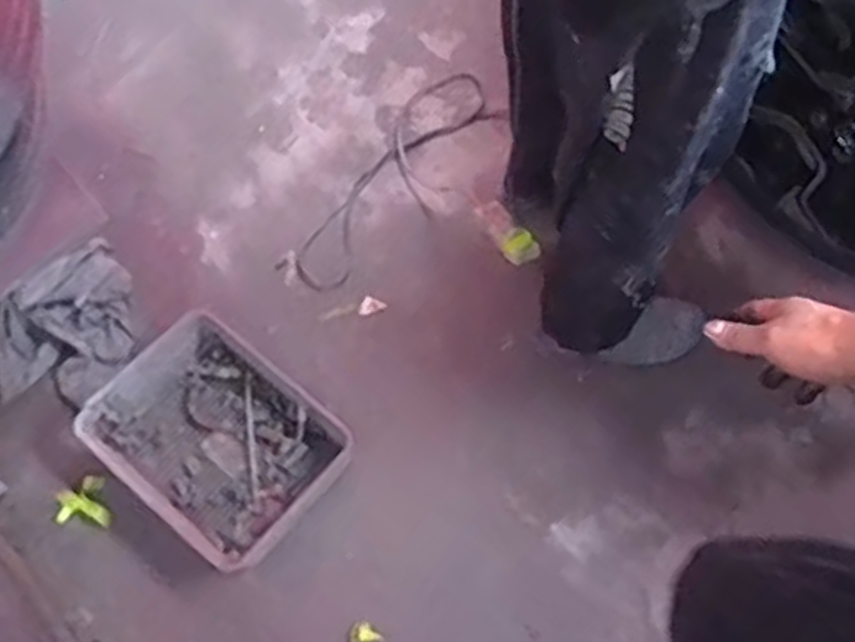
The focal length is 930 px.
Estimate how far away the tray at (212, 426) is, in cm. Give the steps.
Opposite edges: (129, 361), (299, 519)
Actual size ≈ 37.0 cm
Apparent size = sqrt((299 - 129)^2 + (519 - 361)^2) = 232 px
Distance from the camera = focal length * actual size / apparent size = 930 * 37.0 / 232 = 148.3 cm
